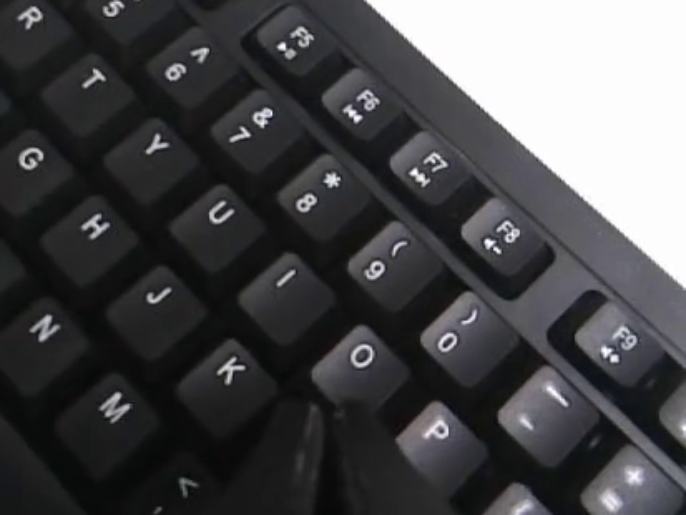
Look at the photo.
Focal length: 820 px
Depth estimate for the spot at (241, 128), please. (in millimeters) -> 161
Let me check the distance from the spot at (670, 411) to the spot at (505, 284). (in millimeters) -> 36
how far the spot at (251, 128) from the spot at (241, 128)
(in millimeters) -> 2
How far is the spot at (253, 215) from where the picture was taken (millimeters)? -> 156
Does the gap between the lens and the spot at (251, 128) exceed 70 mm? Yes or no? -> Yes
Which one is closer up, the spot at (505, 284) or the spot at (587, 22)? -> spot at (505, 284)
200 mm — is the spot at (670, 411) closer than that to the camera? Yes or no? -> Yes
